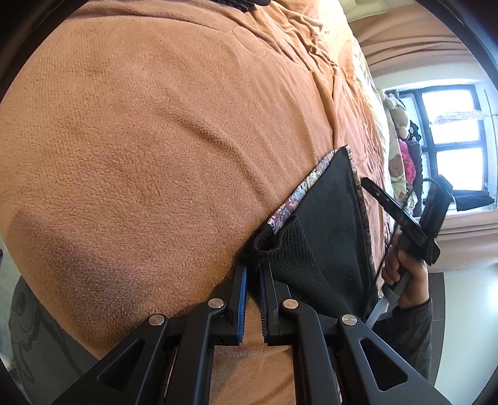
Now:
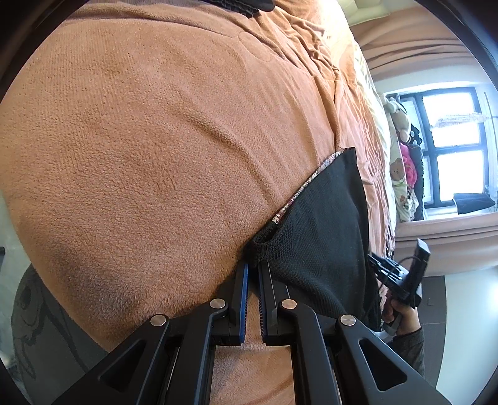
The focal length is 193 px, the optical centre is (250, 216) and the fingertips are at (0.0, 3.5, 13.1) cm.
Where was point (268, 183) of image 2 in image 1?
[261, 184]
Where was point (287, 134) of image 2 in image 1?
[283, 131]
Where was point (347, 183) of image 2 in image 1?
[345, 182]
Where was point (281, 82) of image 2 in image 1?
[277, 77]
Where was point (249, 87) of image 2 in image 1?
[242, 83]
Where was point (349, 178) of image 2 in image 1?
[347, 177]
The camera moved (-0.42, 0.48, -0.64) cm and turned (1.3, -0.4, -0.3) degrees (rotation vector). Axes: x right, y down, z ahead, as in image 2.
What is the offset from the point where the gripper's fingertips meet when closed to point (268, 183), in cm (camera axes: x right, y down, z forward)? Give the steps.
In image 1: (261, 184)
Lens distortion: small
Without the rotation = (261, 184) rotated by (-1.3, 0.4, 0.3) degrees = (262, 189)
Shift in x = 262 − 268 = -6 px, too small to triangulate
Depth ≈ 14.0 cm
Right of the camera = (x − centre x) × depth / focal length = (268 − 250) × 14.0 / 193 = 1.3 cm
Down from the camera = (y − centre y) × depth / focal length = (183 − 216) × 14.0 / 193 = -2.4 cm
From the fingertips = (right, down, depth) − fingertips = (1.3, -2.4, 14.0) − (0.0, 3.5, 13.1) = (1.3, -5.9, 0.9) cm
If I closed now, would that point be between the fingertips? no
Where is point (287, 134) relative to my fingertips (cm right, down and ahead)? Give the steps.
In image 1: (283, 131)
Lens distortion: small
Without the rotation = (283, 131) rotated by (-1.3, 0.4, 0.3) degrees = (284, 136)
Shift in x = 284 − 287 = -3 px, too small to triangulate
Depth ≈ 17.8 cm
Right of the camera ≈ 3.7 cm
Down from the camera ≈ -8.2 cm
From the fingertips = (right, down, depth) − fingertips = (3.7, -8.2, 17.8) − (0.0, 3.5, 13.1) = (3.7, -11.7, 4.7) cm
If I closed now, would that point be between the fingertips? no
